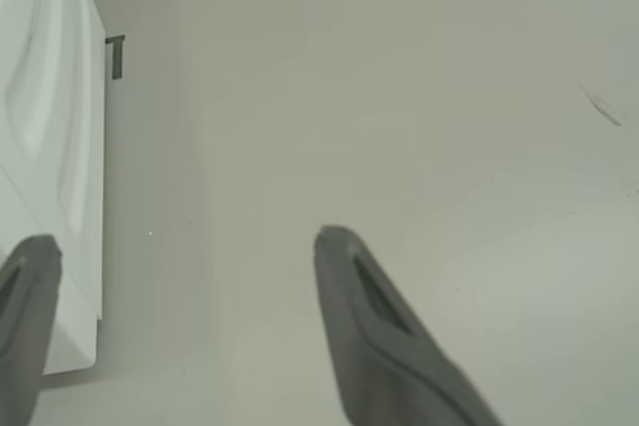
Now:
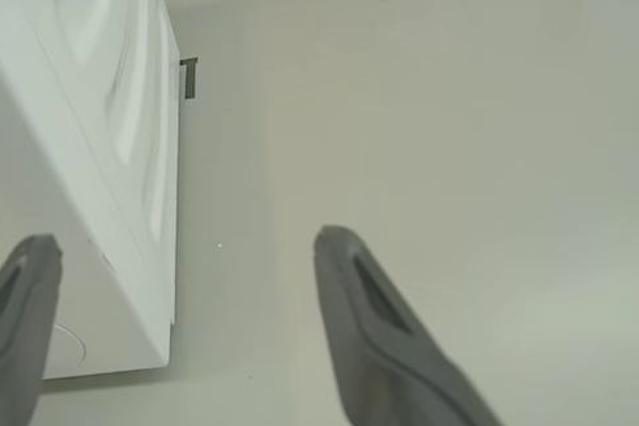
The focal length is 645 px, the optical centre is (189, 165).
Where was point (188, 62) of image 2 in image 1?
[115, 40]
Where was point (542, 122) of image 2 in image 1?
[474, 91]
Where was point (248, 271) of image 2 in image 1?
[179, 259]
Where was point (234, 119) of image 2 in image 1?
[163, 99]
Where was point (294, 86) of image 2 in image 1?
[224, 63]
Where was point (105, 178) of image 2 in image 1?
[7, 175]
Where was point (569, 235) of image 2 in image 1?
[501, 208]
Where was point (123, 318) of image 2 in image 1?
hidden
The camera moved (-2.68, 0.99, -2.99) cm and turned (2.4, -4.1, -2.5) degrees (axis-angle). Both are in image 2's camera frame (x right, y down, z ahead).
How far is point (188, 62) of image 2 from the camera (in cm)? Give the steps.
Same point in image 1: (115, 40)
Lens distortion: small
Corrected for the turn = (115, 40) rotated by (-2.4, 4.1, 2.5) degrees = (167, 66)
Shift in x = 167 - 188 = -21 px
Pixels from centre = 167 - 189 = -22 px
Depth = (focal length * move right - pixels from centre * move ahead) / shift = (645 * (-2.68) - (-22) * (-2.99)) / (-21) = (-1728.6 - 65.78) / (-21) = -1794.38 / (-21) = 85.4 cm
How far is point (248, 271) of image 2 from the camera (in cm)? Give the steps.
Same point in image 1: (179, 259)
Lens distortion: small
Corrected for the turn = (179, 259) rotated by (-2.4, 4.1, 2.5) degrees = (221, 287)
Shift in x = 221 - 248 = -27 px
Pixels from centre = 221 - 189 = 32 px
Depth = (focal length * move right - pixels from centre * move ahead) / shift = (645 * (-2.68) - 32 * (-2.99)) / (-27) = (-1728.6 - (-95.68)) / (-27) = -1632.92 / (-27) = 60.5 cm
